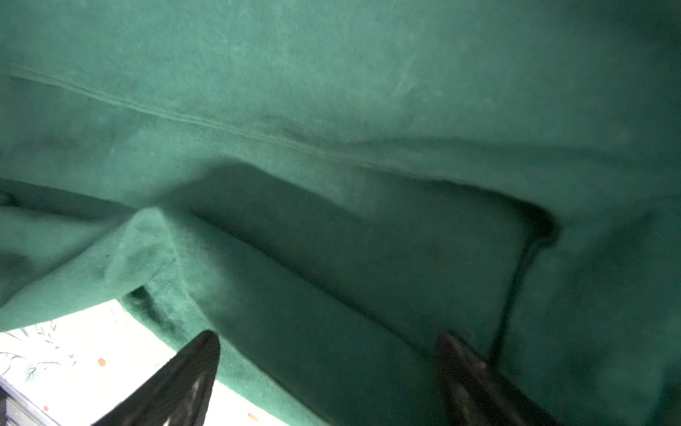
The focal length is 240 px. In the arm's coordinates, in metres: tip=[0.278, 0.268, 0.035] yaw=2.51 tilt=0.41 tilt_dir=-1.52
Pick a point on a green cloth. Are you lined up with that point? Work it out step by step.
Green cloth: at (303, 175)
Spot straight below the gripper: (339, 310)
Error right in the picture ≈ -0.015 m
Error up in the picture ≈ 0.062 m
Picture right, in the arm's axes = (cos(yaw), sin(yaw)) = (cos(2.51), sin(2.51)) = (-0.807, 0.590)
Picture up, in the arm's axes = (-sin(yaw), cos(yaw)) = (-0.590, -0.807)
Move = error right · picture right + error up · picture up = -0.015 · (-0.807, 0.590) + 0.062 · (-0.590, -0.807) = (-0.024, -0.059) m
New position = tip + move = (0.278, 0.268) + (-0.024, -0.059) = (0.254, 0.209) m
Distance to move = √((-0.024)² + (-0.059)²) = 0.064 m
Lined up (within 0.02 m)? 0.064 ≥ 0.02, so no
